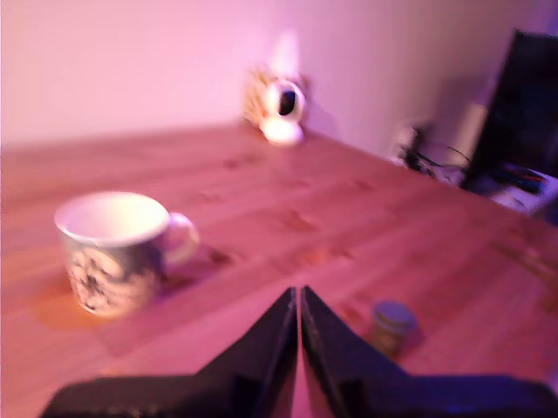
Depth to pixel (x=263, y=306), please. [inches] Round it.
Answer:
14 inches
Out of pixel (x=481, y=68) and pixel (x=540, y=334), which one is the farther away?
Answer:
pixel (x=481, y=68)
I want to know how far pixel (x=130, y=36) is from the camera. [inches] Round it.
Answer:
28 inches
